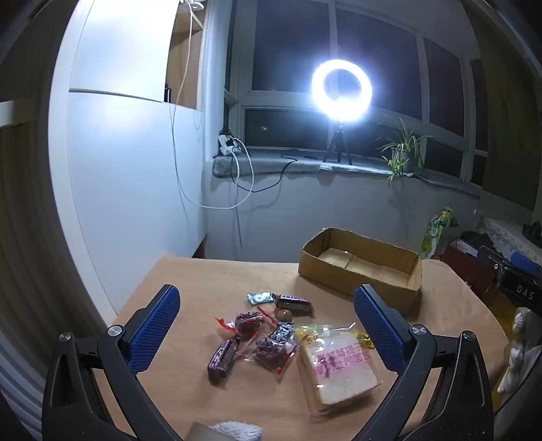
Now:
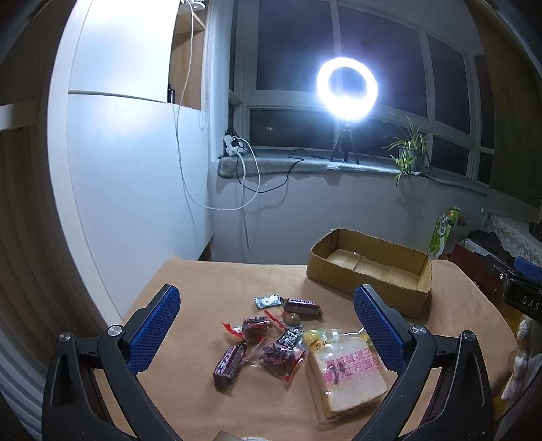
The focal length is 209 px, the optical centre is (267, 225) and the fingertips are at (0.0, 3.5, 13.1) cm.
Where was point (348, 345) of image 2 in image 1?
[339, 340]
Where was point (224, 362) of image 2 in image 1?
[217, 356]
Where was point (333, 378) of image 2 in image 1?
[324, 372]
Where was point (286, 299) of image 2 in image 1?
[278, 296]
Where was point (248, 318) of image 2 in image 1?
[241, 314]
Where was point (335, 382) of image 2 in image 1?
[326, 375]
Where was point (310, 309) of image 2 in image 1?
[301, 305]
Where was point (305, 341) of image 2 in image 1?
[296, 336]
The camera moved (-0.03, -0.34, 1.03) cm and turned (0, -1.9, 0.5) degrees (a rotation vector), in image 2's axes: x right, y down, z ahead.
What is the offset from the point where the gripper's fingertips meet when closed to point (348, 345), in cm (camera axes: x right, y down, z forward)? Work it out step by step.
Same point in image 1: (339, 340)
Lens distortion: too large to triangulate
Depth by eye: about 23.2 cm
Right of the camera: about 11.0 cm
Down from the camera: about 16.1 cm
Offset = (right, down, depth) - fingertips = (11.0, 16.1, 23.2) - (0.0, 3.5, 13.1) = (11.0, 12.6, 10.1) cm
Between the fingers? no
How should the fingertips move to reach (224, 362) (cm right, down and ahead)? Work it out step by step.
Same point in image 1: (217, 356)
Lens distortion: too large to triangulate
Depth by eye: about 21.9 cm
Right of the camera: about -5.5 cm
Down from the camera: about 17.4 cm
Offset = (right, down, depth) - fingertips = (-5.5, 17.4, 21.9) - (0.0, 3.5, 13.1) = (-5.5, 13.9, 8.8) cm
Between the fingers? no
